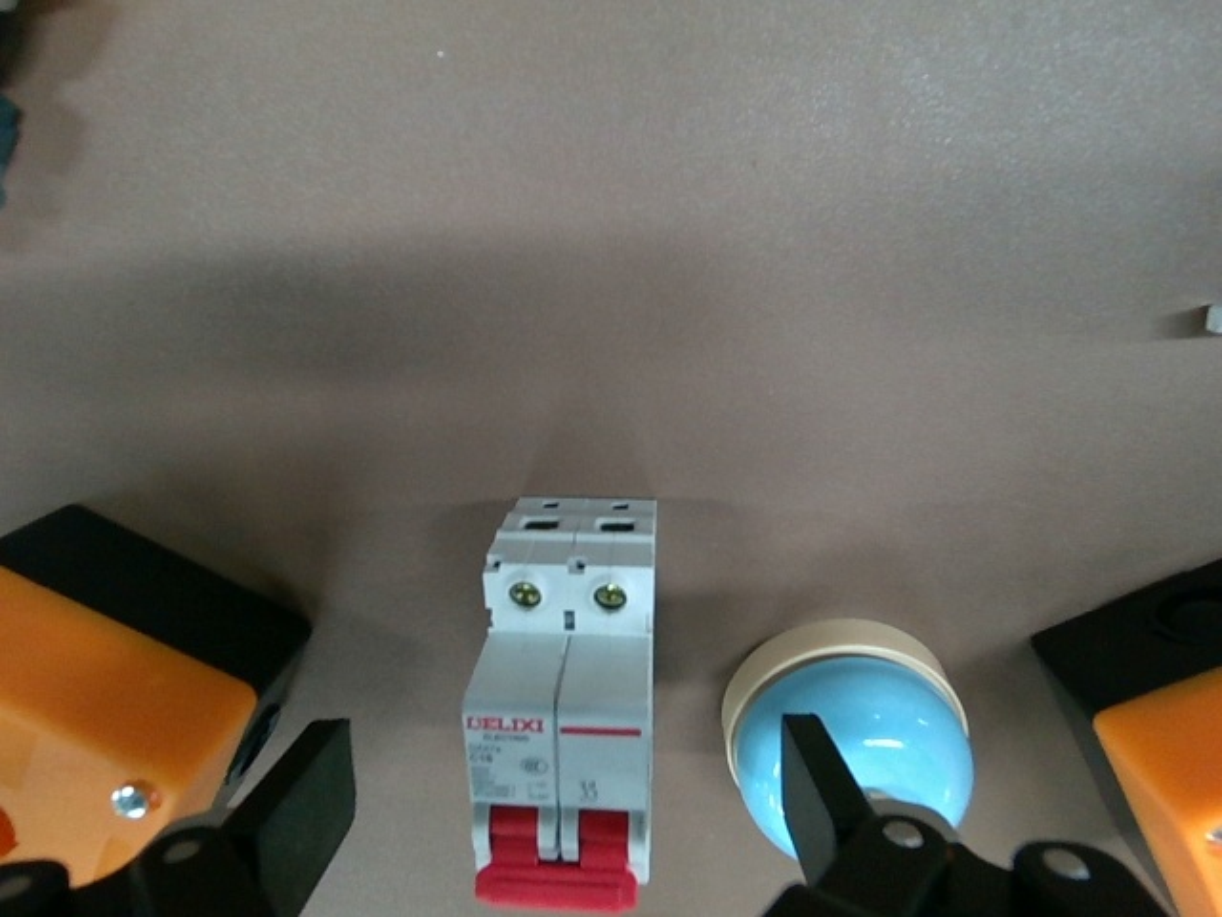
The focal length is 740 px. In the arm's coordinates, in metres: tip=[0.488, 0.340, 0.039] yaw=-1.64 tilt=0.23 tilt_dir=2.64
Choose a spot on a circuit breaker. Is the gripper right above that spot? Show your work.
Circuit breaker: pixel (558, 707)
Where the gripper would land: (567, 730)
Error right in the image ≈ 0.002 m
Error up in the image ≈ 0.022 m
Image right, in the arm's axes = (cos(yaw), sin(yaw)) = (cos(-1.64), sin(-1.64)) = (-0.069, -0.998)
Image up, in the arm's axes = (-sin(yaw), cos(yaw)) = (0.998, -0.069)
Move = error right × image right + error up × image up = 0.002 × (-0.069, -0.998) + 0.022 × (0.998, -0.069) = (0.022, -0.004) m
New position = tip + move = (0.488, 0.340) + (0.022, -0.004) = (0.510, 0.336) m
Length of the move = √(0.022² + (-0.004)²) = 0.022 m
Lined up (within 0.02 m)? 0.022 ≥ 0.02, so no
